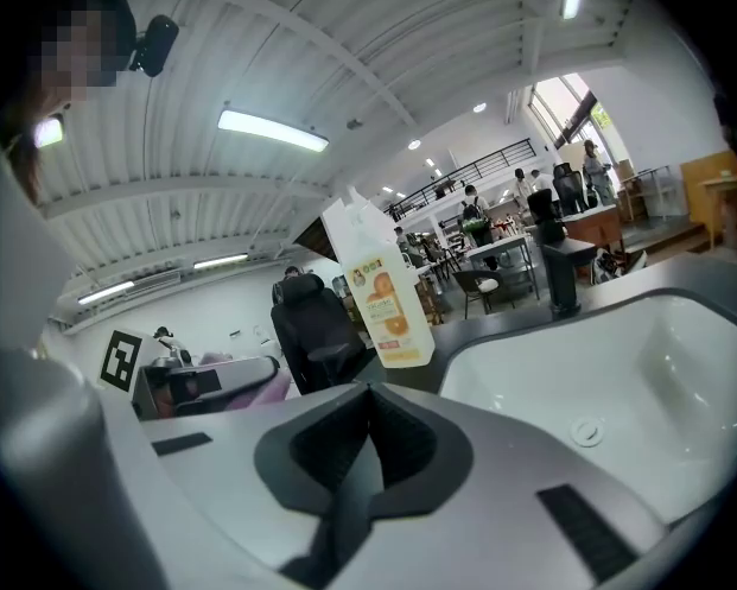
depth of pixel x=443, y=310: 272.1 cm
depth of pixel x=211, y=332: 353.3 cm
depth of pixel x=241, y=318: 414.8 cm
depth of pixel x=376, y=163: 251.7 cm
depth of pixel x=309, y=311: 113.2 cm
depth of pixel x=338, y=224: 384.7 cm
